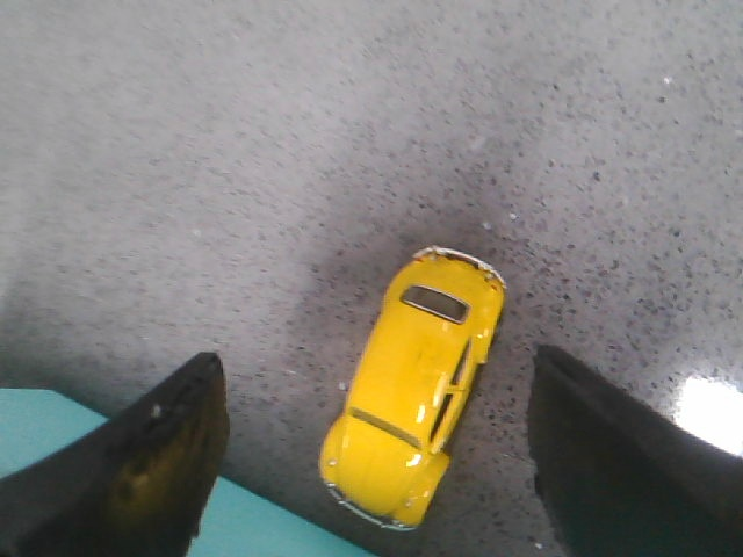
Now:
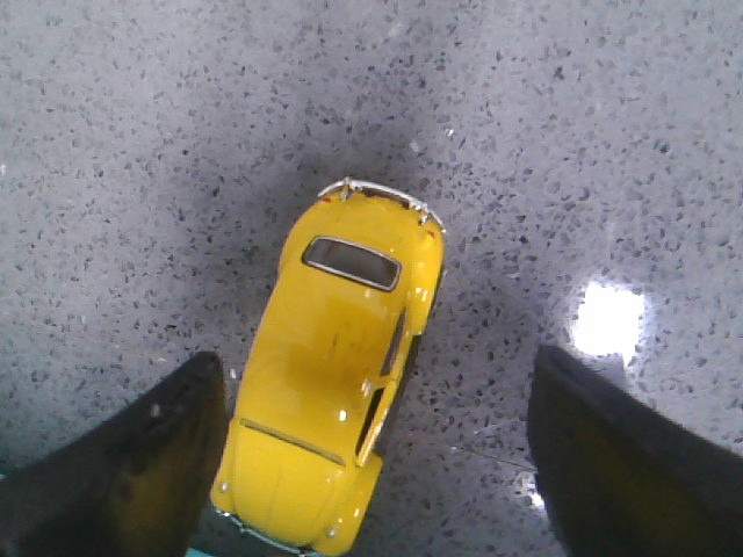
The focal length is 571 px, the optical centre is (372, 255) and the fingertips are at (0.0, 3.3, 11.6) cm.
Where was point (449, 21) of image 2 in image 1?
[515, 139]
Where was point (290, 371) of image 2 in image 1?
[386, 378]
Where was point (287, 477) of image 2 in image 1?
[378, 456]
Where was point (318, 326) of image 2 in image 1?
[408, 345]
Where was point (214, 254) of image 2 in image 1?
[335, 297]
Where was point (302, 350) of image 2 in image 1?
[395, 362]
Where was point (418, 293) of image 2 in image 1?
[482, 329]
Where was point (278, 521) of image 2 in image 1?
[368, 492]
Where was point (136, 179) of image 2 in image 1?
[287, 242]
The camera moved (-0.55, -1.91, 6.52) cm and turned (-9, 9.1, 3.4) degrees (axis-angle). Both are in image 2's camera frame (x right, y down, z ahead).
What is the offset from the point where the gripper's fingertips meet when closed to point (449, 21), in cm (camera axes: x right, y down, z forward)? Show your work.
In image 1: (515, 139)
Lens distortion: small
Without the rotation = (515, 139) rotated by (9, -9.1, -3.4) degrees = (416, 40)
Shift in x = 416 − 449 = -33 px
Pixels from centre = 416 − 372 = 44 px
Depth = (focal length × move right − pixels from centre × move ahead) / shift = (571 × (-0.55) − 44 × 6.52) / (-33) = (-314.05 − 286.88) / (-33) = -600.93 / (-33) = 18.2 cm
Right of the camera = (x − centre x) × depth / focal length = (449 − 372) × 18.2 / 571 = 2.5 cm
Down from the camera = (y − centre y) × depth / focal length = (21 − 255) × 18.2 / 571 = -7.5 cm
From the fingertips = (right, down, depth) − fingertips = (2.5, -7.5, 18.2) − (0.0, 3.3, 11.6) = (2.5, -10.8, 6.6) cm
Is that point where the fingertips would close? no
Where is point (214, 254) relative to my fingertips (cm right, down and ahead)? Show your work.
In image 1: (335, 297)
Lens distortion: small
Without the rotation = (335, 297) rotated by (9, -9.1, -3.4) degrees = (242, 212)
Shift in y = 212 − 254 = -42 px
Pixels from centre = 212 − 255 = -43 px
Depth = (focal length × move down − pixels from centre × move ahead) / shift = (571 × (-1.91) − (-43) × 6.52) / (-42) = (-1090.61 − (-280.36)) / (-42) = -810.25 / (-42) = 19.3 cm
Right of the camera = (x − centre x) × depth / focal length = (214 − 372) × 19.3 / 571 = -5.3 cm
Down from the camera = (y − centre y) × depth / focal length = (254 − 255) × 19.3 / 571 = 0.0 cm
From the fingertips = (right, down, depth) − fingertips = (-5.3, 0.0, 19.3) − (0.0, 3.3, 11.6) = (-5.3, -3.3, 7.7) cm
Is that point where the fingertips would close? no
